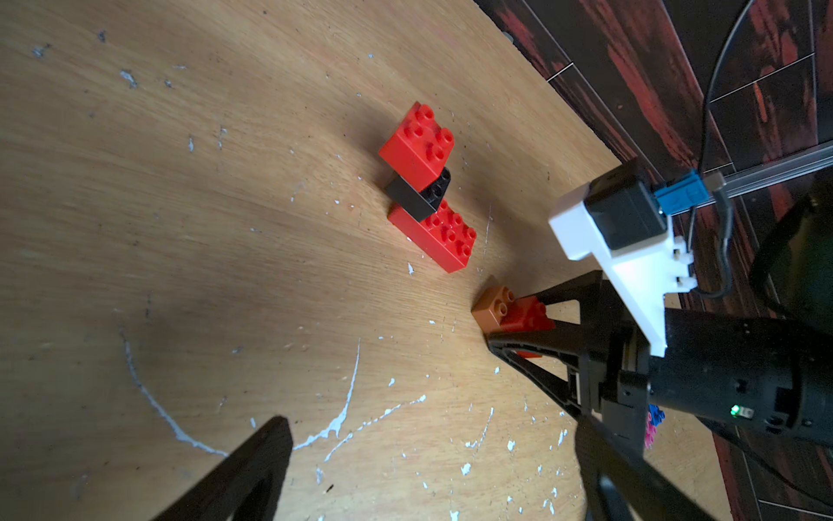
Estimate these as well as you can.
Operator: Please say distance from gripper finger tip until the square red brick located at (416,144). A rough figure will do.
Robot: 13 cm
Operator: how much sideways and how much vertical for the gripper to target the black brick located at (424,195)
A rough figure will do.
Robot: Left 0 cm, up 4 cm
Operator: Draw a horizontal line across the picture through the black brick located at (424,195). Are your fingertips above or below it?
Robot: Below
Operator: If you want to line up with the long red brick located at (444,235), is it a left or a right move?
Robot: Right
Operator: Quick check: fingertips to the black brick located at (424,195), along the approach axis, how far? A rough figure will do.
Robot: 12 cm
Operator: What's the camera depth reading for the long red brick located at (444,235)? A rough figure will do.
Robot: 21 cm
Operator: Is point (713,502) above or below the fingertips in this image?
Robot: Below
